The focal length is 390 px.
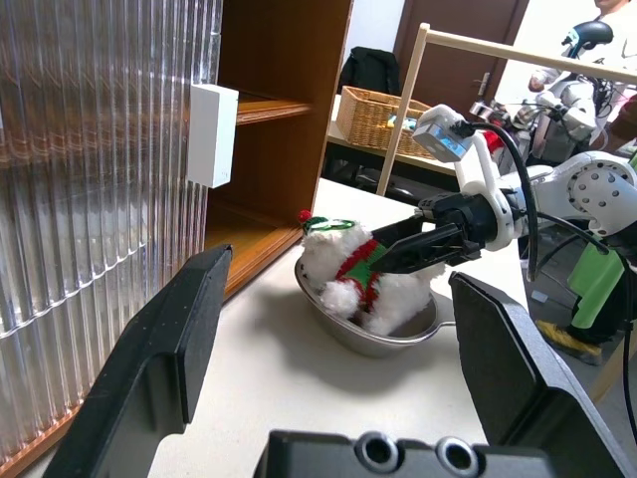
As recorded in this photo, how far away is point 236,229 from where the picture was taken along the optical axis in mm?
458

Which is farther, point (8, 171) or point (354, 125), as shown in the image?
point (354, 125)

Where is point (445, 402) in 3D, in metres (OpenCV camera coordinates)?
(0.100, 0.128, 0.306)

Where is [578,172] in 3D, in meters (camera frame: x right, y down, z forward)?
(0.219, -0.057, 0.327)

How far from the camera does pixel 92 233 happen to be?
17.6 centimetres

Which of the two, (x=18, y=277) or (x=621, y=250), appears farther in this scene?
(x=621, y=250)

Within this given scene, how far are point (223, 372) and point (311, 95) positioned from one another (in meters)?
0.28

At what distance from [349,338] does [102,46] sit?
25.4 centimetres

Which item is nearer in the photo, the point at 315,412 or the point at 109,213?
the point at 109,213

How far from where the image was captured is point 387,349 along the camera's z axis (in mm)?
318

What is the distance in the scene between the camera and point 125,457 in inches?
2.39

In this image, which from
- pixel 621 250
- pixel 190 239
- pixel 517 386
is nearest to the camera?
pixel 517 386

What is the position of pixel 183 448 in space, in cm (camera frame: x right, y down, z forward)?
(-7.9, 12.2, 22.7)

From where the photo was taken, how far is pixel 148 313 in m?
0.07

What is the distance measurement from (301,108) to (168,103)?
20.3 cm

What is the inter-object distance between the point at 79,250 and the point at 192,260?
0.11 meters

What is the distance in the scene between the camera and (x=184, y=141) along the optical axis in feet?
0.70

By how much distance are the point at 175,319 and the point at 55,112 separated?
115 mm

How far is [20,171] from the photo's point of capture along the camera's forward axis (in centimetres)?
13.7

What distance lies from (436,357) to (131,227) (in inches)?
10.65

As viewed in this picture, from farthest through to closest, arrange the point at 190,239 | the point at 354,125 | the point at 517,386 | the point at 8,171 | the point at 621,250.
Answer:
the point at 354,125
the point at 621,250
the point at 190,239
the point at 8,171
the point at 517,386

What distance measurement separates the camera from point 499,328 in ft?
0.28

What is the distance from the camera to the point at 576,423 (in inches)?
2.56
